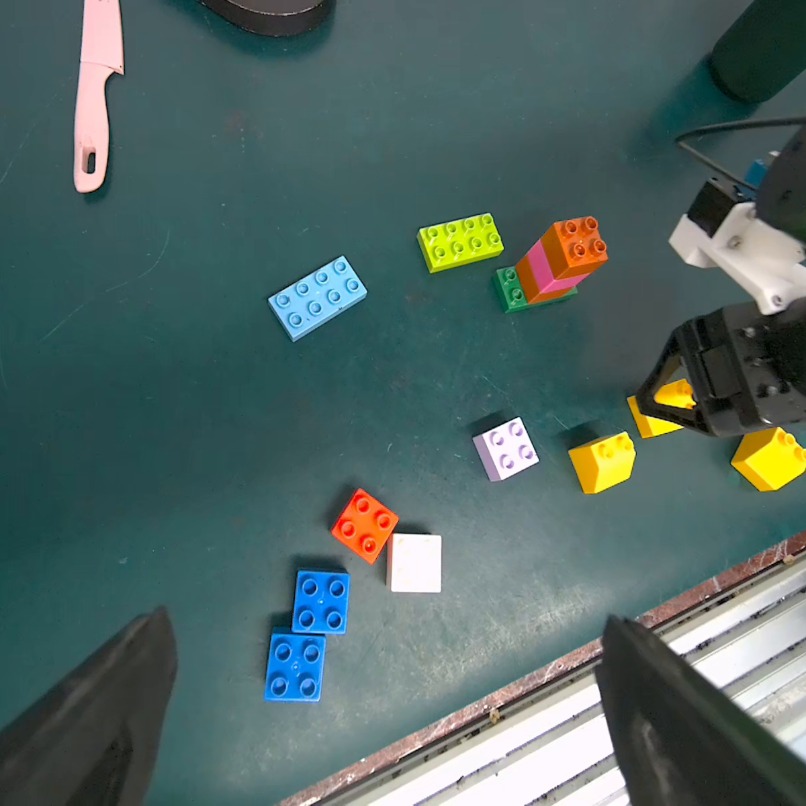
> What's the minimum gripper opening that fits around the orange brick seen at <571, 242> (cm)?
The orange brick seen at <571, 242>: about 3.8 cm.
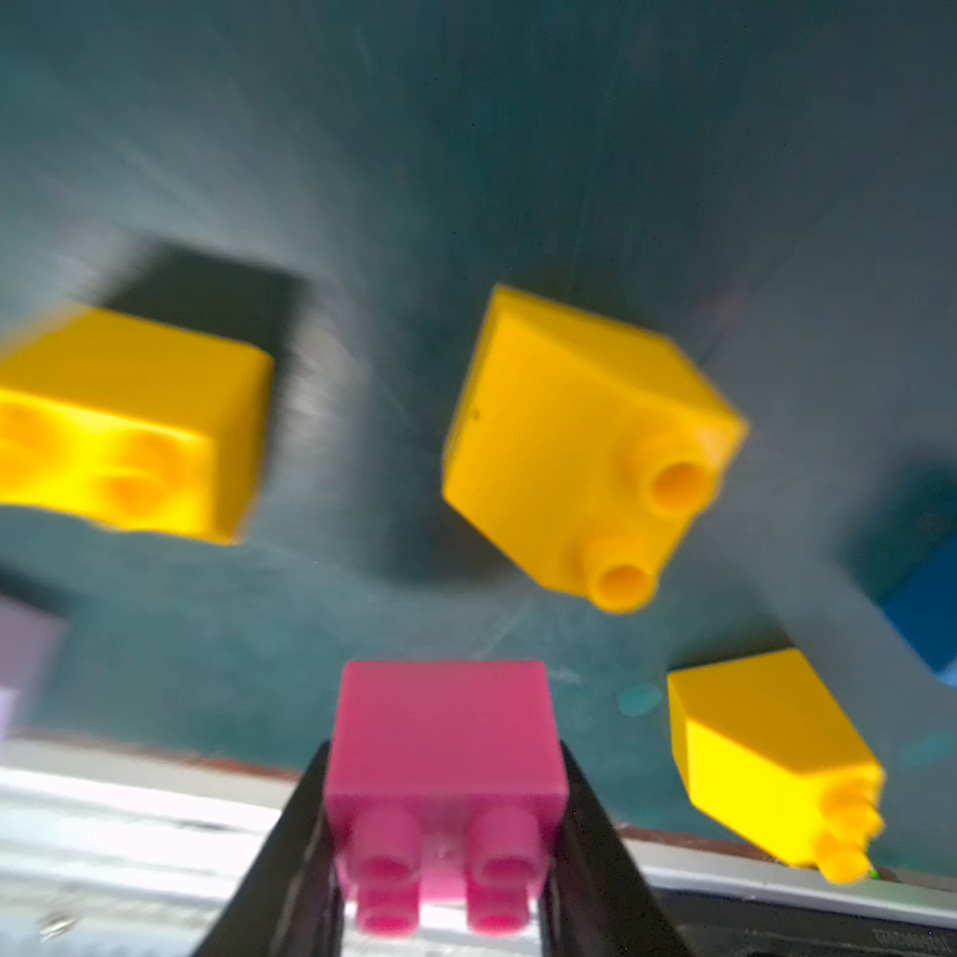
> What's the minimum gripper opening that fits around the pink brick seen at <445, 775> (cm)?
The pink brick seen at <445, 775>: about 3.3 cm.
